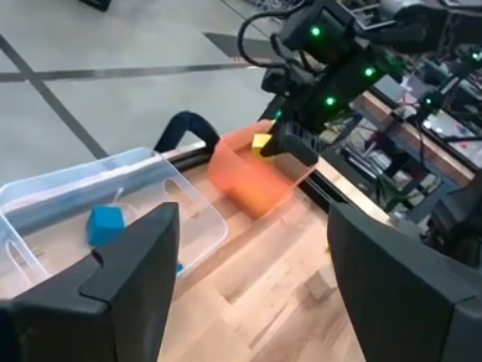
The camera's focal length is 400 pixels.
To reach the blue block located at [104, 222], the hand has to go left.
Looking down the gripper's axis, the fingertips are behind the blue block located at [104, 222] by 26.2 cm.
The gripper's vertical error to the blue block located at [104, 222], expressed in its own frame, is 14.9 cm down.
